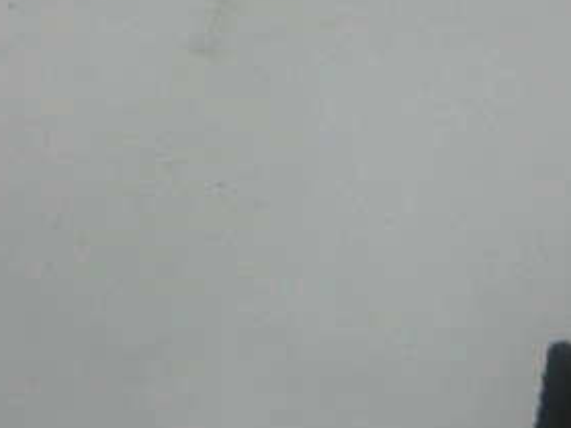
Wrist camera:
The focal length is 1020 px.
quick q: the spot at (x=514, y=99) farther from cam than the spot at (x=526, y=365)?

Yes

I'd like the distance from the camera to the spot at (x=316, y=201). Use inches.

Somewhere near 17.7 inches.

What distance is the spot at (x=500, y=160) from the camera at? Use inches.

Maybe 18.6 inches.

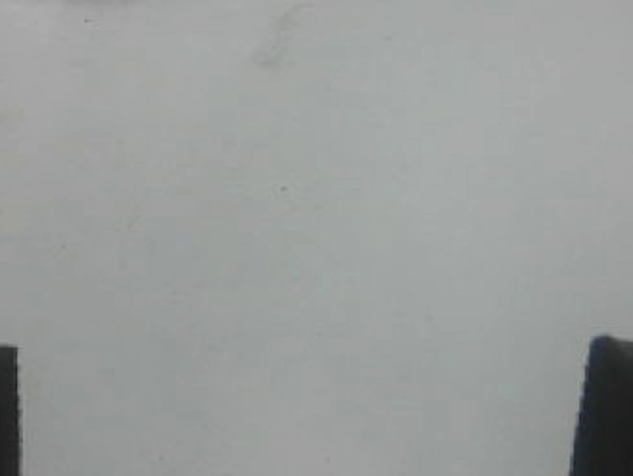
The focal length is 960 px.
quick q: the spot at (x=559, y=131) farther from cam than the spot at (x=492, y=357)?

Yes

I'd like the distance from the camera to the spot at (x=528, y=25). Use inches.

Somewhere near 20.8 inches.

What distance is the spot at (x=632, y=85) from the camera at? Use inches.

Maybe 19.9 inches.

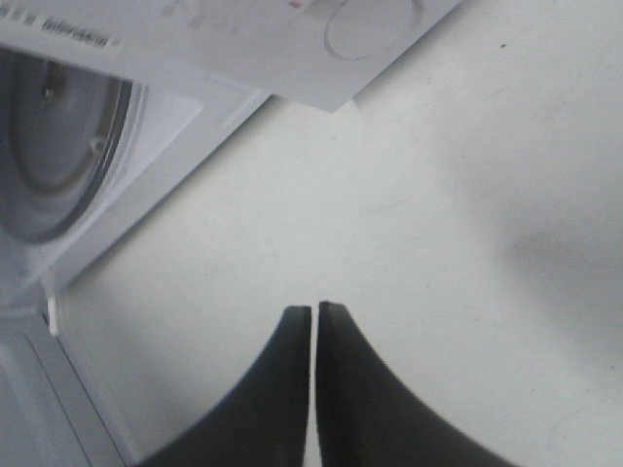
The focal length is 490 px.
quick q: the spot at (x=214, y=367) farther from cam than the spot at (x=350, y=94)?

Yes

I'd like the distance from the camera to the spot at (x=212, y=211). Use inches.

Somewhere near 11.9 inches.

What distance is the spot at (x=204, y=288) from the camera at? Use inches.

Maybe 11.9 inches.

